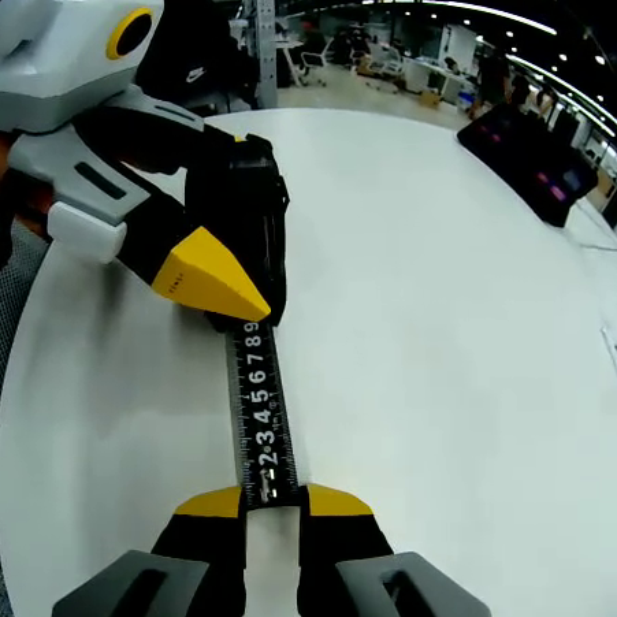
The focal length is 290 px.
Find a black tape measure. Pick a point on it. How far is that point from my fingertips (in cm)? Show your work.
Where the fingertips would meet: pixel (282, 475), depth ≈ 12.5 cm
Black tape measure: pixel (263, 442), depth ≈ 11.4 cm
Forward = object depth − fingertip depth = 11.4 − 12.5 = -1.1 cm
Right of the fingertips ≈ -0.8 cm
Down from the fingertips ≈ -2.1 cm
Total distance = √(forward² + right² + down²) = √((-1.1)² + (-0.8)² + (-2.1)²) = 2.5 cm
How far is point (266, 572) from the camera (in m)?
0.105
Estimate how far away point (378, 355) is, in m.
0.153
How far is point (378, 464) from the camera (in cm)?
12.7
